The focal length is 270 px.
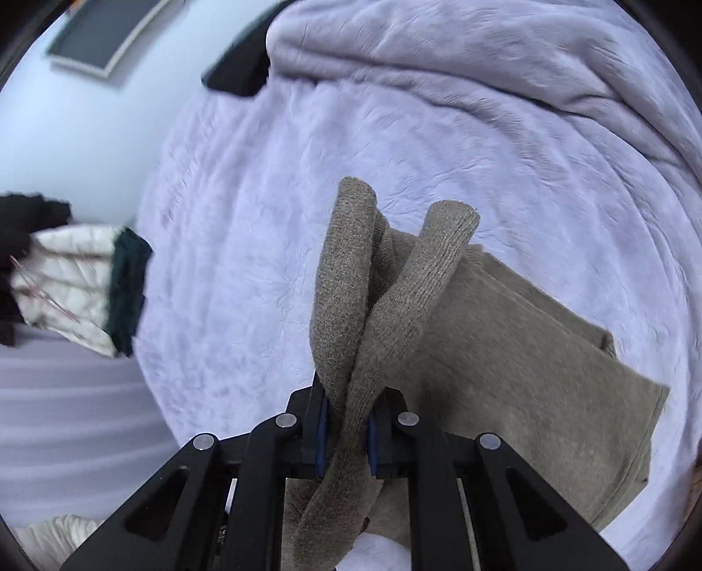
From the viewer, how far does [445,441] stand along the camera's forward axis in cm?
6.2

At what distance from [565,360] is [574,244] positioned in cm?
9.7

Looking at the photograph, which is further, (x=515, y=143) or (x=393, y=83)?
(x=393, y=83)

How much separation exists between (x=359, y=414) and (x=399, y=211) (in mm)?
189

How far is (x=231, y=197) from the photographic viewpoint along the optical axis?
1.095ft

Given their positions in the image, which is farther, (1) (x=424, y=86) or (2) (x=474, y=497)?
(1) (x=424, y=86)

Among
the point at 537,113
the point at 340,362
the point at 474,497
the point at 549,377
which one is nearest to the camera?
the point at 474,497

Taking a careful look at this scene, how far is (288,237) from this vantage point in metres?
0.283

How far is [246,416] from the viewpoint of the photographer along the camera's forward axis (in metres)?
0.308

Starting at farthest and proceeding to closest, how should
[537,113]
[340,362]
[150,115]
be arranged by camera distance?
[150,115], [537,113], [340,362]

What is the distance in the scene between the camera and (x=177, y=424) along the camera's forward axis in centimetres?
39.5

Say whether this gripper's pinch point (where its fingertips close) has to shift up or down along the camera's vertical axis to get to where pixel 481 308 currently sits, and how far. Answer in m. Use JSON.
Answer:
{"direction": "up", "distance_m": 0.031}

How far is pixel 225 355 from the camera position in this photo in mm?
333

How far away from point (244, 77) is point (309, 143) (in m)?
0.275

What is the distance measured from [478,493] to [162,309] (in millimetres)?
545

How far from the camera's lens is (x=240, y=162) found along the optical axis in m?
0.328

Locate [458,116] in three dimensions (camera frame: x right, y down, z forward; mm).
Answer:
(110, -177, 200)

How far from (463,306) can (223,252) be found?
0.312 metres

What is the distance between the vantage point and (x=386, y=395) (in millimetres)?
89

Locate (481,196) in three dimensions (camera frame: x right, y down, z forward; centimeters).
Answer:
(11.5, -8.7, 19.5)

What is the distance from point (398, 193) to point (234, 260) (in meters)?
0.221

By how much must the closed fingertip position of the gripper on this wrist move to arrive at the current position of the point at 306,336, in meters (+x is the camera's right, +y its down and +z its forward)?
(-0.040, 0.001, 0.137)

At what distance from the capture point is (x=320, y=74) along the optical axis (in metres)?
0.275

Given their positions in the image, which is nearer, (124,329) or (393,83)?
(393,83)

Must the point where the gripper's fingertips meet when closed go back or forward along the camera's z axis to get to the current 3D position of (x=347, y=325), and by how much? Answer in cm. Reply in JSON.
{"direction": "back", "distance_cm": 3.5}

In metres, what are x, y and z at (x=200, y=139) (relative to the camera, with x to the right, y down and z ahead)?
(-0.282, -0.311, 0.400)

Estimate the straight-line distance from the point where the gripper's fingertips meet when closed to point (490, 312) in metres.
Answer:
0.091
